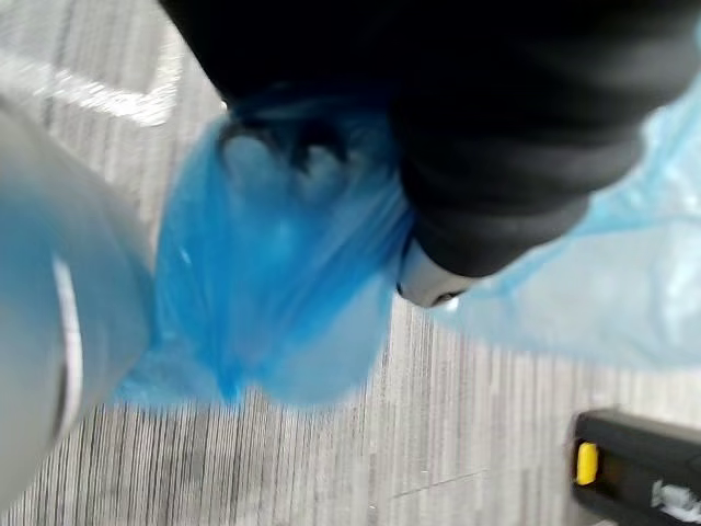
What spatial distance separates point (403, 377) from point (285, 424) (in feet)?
0.87

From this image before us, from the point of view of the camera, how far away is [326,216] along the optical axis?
94mm

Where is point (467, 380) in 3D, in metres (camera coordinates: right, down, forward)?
(0.260, 0.264, 0.812)

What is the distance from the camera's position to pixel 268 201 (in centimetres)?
9.6

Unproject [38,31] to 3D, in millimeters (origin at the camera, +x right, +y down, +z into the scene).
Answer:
(-404, -302, 402)

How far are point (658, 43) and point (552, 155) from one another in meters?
0.01

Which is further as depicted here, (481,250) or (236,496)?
(236,496)

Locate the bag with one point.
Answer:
[274, 285]

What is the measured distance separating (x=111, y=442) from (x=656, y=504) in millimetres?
1199

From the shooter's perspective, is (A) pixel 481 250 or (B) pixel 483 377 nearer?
(A) pixel 481 250

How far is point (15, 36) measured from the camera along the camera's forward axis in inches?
15.30

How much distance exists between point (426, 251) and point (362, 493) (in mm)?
716

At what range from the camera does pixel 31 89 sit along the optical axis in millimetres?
398

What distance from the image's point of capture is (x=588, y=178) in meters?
0.05

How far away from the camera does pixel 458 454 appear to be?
0.79 m

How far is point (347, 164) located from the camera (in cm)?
8.5

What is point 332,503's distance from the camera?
611 millimetres

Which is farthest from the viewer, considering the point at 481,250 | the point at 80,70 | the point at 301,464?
the point at 301,464
